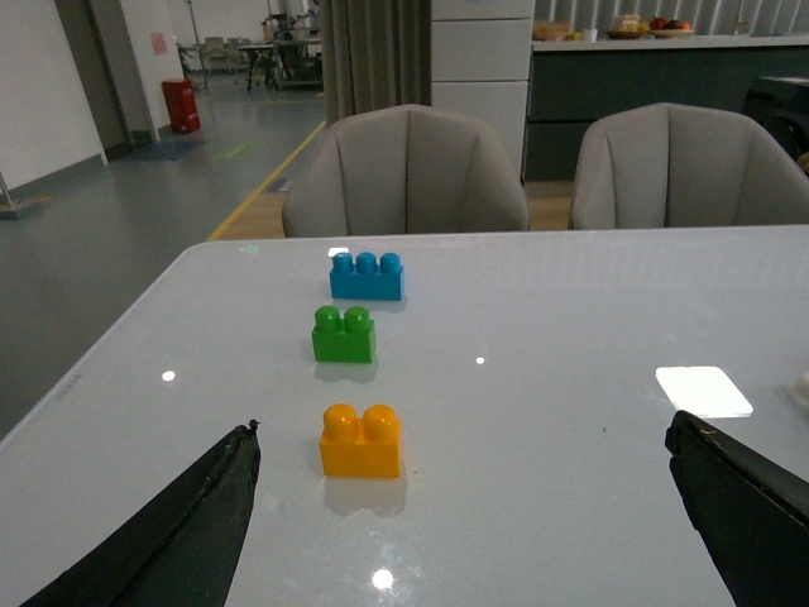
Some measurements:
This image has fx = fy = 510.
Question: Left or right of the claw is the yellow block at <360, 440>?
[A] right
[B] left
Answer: B

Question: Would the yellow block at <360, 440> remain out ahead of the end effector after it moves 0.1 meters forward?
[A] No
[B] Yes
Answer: B

